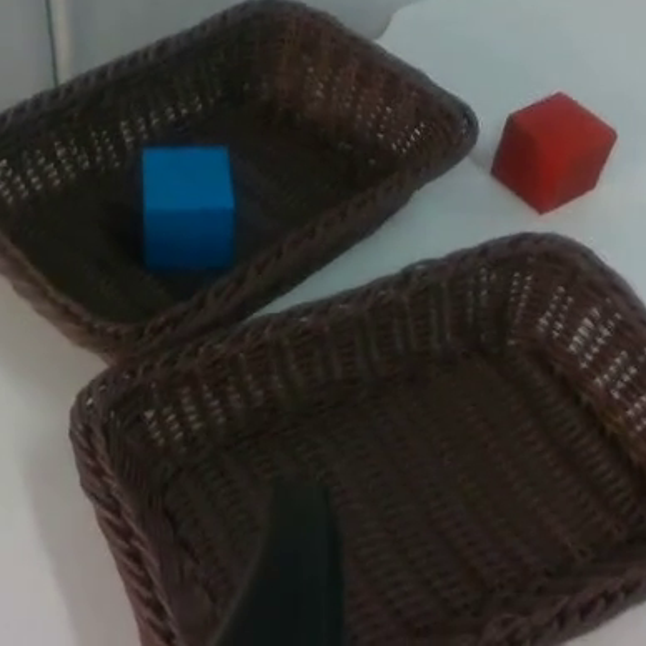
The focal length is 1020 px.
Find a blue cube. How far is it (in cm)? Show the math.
Position in the image: (187, 188)
Opposite edges: (188, 147), (188, 268)
Size in the image = 268 - 147 = 121 px
True size ≈ 6.9 cm
Distance = focal length · true size / size in the image = 1020 · 6.9 / 121 = 58.2 cm
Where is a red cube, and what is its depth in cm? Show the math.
Position in the image: (553, 150)
Opposite edges: (518, 194), (587, 108)
Size in the image = √((587 - 518)² + (194 - 108)²) = 110 px
True size ≈ 6.8 cm
Distance = focal length · true size / size in the image = 1020 · 6.8 / 110 = 63.1 cm
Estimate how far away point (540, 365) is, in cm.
56.0
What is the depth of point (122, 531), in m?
0.427
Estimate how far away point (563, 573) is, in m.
0.472
